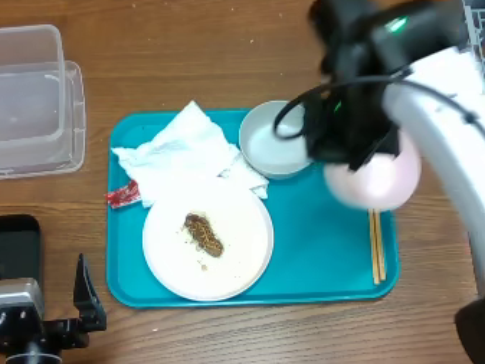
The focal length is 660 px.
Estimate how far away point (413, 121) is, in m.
0.525
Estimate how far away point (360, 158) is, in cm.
69.2
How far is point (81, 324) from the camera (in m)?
0.738
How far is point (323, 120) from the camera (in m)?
0.678
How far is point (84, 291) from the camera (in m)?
0.709
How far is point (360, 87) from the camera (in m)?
0.549
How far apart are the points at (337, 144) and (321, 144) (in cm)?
1.7
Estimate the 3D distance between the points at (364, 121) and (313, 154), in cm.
7.4
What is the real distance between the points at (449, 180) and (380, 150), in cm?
16.8
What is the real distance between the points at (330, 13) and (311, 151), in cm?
14.0
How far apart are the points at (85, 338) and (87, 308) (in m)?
0.044
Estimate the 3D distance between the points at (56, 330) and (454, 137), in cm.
44.0
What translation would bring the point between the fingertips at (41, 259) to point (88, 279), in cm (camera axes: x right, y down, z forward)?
5.7, 2.2, -1.0
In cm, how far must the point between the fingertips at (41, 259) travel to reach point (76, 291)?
8.4
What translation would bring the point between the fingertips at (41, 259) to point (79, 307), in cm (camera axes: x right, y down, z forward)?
5.8, 4.7, -5.7
